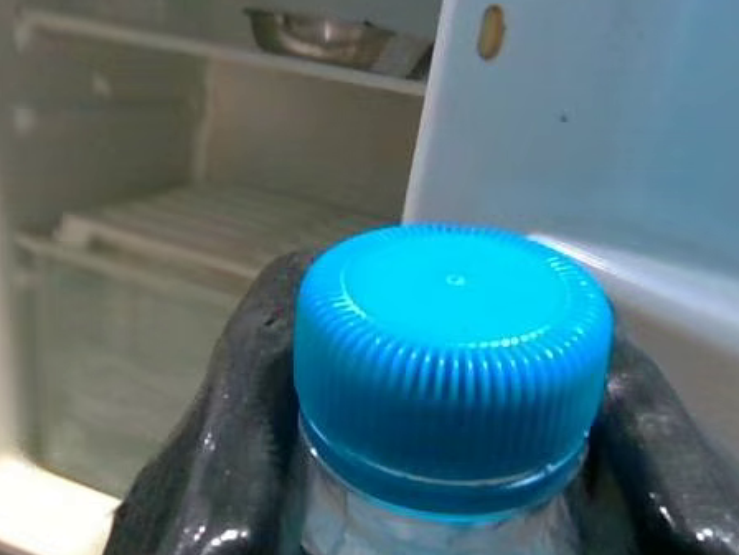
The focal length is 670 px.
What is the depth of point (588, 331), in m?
0.062
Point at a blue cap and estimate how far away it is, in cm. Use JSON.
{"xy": [454, 344], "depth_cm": 5.9}
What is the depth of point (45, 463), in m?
0.606
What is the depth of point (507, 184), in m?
0.190
